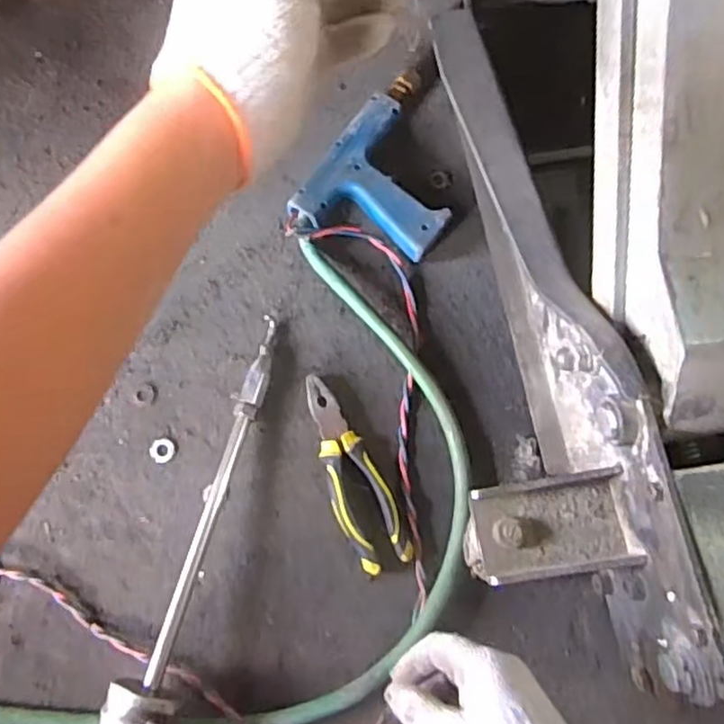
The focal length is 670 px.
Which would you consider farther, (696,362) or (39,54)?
(39,54)

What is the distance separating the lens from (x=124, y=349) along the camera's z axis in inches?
11.59

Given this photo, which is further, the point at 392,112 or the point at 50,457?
the point at 392,112

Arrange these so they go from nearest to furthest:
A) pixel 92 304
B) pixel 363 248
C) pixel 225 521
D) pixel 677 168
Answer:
pixel 92 304 → pixel 677 168 → pixel 225 521 → pixel 363 248

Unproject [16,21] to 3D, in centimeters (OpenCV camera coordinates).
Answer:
(-41.9, -41.3, 77.5)

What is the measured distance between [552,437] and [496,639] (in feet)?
0.64

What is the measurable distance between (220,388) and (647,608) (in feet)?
1.41

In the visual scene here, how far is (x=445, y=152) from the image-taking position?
29.89 inches

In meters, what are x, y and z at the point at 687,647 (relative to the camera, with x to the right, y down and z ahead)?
(0.226, 0.199, 0.488)

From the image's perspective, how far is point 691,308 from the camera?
0.48 metres

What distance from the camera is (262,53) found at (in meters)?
0.28

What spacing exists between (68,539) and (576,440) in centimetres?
49.4

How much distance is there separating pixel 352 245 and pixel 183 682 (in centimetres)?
45.7

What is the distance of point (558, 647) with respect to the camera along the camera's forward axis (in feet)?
2.09

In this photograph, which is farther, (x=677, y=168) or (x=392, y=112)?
(x=392, y=112)

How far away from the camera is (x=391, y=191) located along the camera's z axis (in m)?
0.71

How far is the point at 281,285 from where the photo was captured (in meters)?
0.71

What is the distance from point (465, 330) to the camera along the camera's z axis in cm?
71.3

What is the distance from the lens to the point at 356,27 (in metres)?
0.34

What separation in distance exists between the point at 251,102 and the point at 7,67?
0.64m

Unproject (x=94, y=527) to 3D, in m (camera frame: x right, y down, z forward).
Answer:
(-0.264, 0.163, 0.645)

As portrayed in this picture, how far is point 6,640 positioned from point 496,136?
0.67m

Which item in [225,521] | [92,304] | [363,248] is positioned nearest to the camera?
[92,304]
